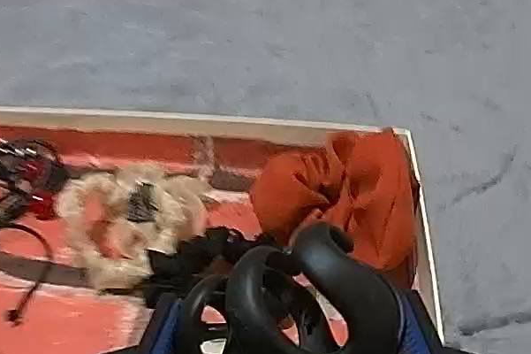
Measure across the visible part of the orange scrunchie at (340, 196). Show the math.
Real span ≈ 7.7 cm
Edge pixels: (253, 212), (417, 208)
Span in pixels = sqrt((417 - 253)^2 + (212 - 208)^2) = 164 px
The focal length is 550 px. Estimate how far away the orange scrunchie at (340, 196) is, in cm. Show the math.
Depth = focal length * real span / span in pixels = 550 * 7.7 / 164 = 25.8 cm
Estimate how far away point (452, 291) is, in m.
0.253
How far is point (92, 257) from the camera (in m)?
0.248
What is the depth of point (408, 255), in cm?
24.2
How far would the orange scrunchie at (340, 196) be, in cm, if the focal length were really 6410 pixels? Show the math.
Depth = focal length * real span / span in pixels = 6410 * 7.7 / 164 = 301.0 cm
